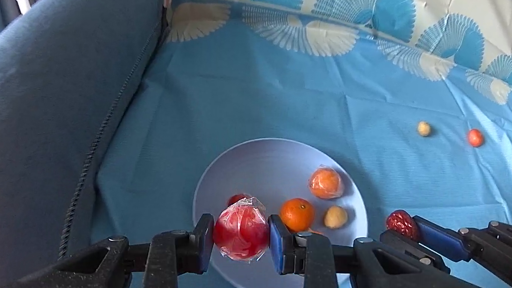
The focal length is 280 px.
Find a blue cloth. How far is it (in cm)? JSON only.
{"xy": [250, 97], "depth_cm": 43.3}
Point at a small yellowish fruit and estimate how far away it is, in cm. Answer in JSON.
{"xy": [337, 217], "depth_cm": 30.1}
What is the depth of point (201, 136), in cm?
37.6
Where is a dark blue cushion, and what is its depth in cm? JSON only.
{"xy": [43, 97], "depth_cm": 22.1}
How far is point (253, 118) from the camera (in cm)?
40.7
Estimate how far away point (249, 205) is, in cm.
15.1
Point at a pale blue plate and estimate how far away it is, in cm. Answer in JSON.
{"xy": [273, 157], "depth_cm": 35.0}
